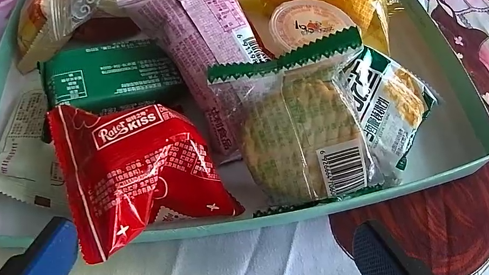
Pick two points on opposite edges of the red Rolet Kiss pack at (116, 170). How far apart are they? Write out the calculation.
Actual size ~ 6.0 cm
Opposite edges: (65, 189), (204, 140)
Size in pixels = sqrt((204 - 65)**2 + (189 - 140)**2) = 147 px
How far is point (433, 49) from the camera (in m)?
0.183
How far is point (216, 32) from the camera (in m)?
0.151
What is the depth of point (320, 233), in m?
0.149
